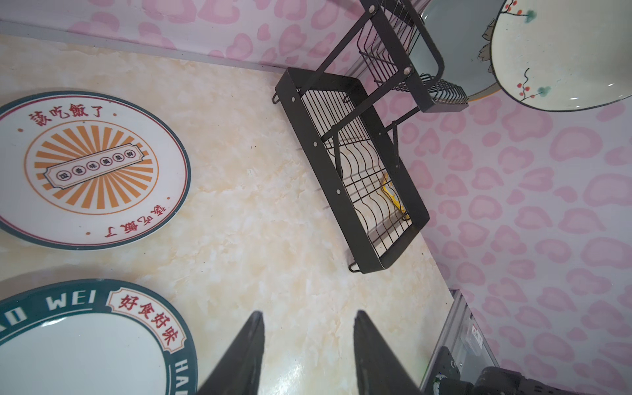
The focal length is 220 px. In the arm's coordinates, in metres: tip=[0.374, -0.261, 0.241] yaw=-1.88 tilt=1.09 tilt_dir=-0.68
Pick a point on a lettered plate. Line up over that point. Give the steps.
Lettered plate: pixel (95, 174)
Going straight down, the gripper lands at: (189, 328)
Error right in the image ≈ -0.135 m
Error up in the image ≈ 0.144 m
Image right, in the arm's axes = (cos(yaw), sin(yaw)) = (cos(-1.88), sin(-1.88)) = (-0.304, -0.953)
Image up, in the arm's axes = (-sin(yaw), cos(yaw)) = (0.953, -0.304)
Move = error right × image right + error up × image up = -0.135 × (-0.304, -0.953) + 0.144 × (0.953, -0.304) = (0.178, 0.085) m
Goal = tip + move = (0.374, -0.261) + (0.178, 0.085) = (0.552, -0.176) m
Distance to move = √(0.178² + 0.085²) = 0.197 m
Lined up to begin with (within 0.02 m)? 0.197 ≥ 0.02, so no
